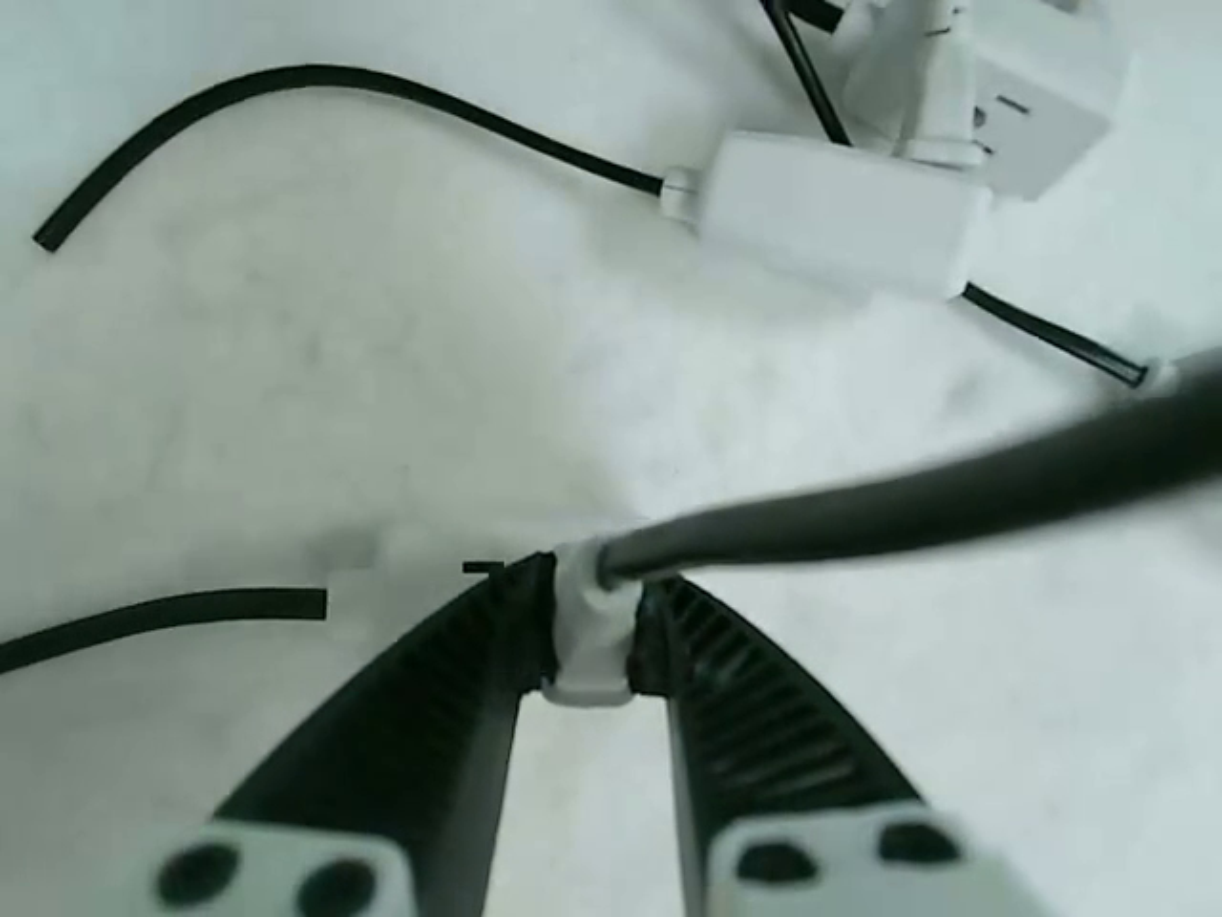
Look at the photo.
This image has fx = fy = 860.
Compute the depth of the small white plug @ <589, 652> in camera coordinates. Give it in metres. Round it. 0.12 m.
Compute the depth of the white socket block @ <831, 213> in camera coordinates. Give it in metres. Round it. 0.15 m.
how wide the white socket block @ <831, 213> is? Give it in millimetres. 23 mm.
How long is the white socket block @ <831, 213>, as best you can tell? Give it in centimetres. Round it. 5 cm.
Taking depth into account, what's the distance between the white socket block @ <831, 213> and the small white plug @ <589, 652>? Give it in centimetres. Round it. 8 cm.
